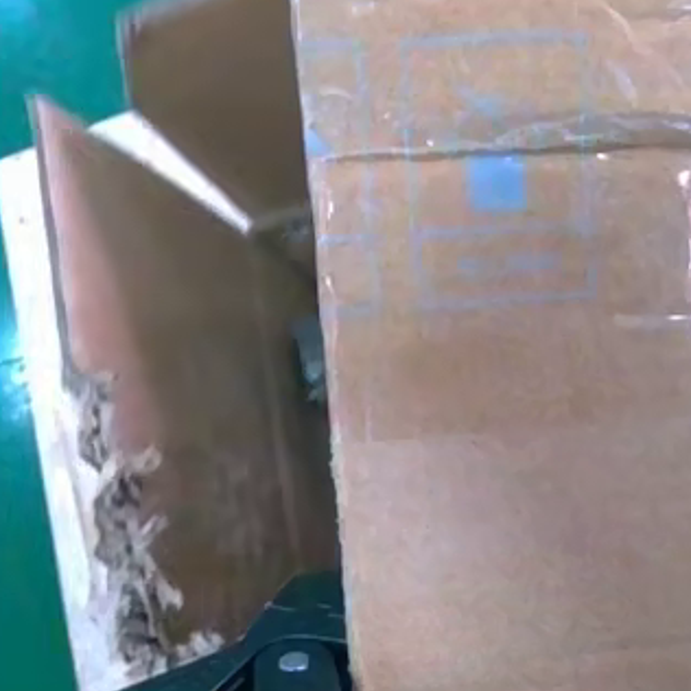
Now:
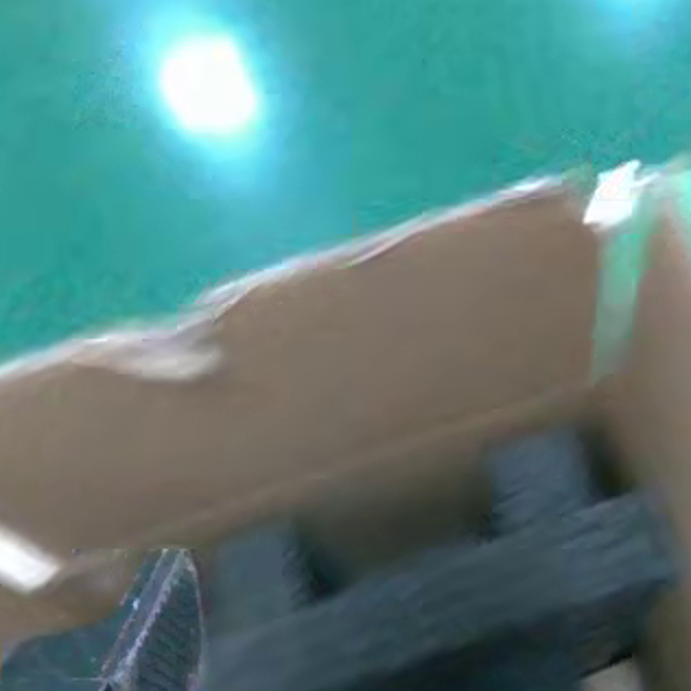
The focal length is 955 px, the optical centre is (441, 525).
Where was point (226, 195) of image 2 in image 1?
out of view
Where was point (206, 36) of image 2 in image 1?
out of view
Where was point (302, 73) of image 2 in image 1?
out of view
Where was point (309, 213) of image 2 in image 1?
out of view
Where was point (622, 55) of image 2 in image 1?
out of view
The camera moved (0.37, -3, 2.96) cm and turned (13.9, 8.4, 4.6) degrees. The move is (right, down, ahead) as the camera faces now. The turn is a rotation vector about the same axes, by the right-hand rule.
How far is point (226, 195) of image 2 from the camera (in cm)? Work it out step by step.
Same point in image 1: out of view, so can't triangulate
Depth by eye ≈ 50.3 cm
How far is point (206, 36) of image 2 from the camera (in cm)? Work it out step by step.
Same point in image 1: out of view, so can't triangulate
Depth by eye ≈ 52.6 cm
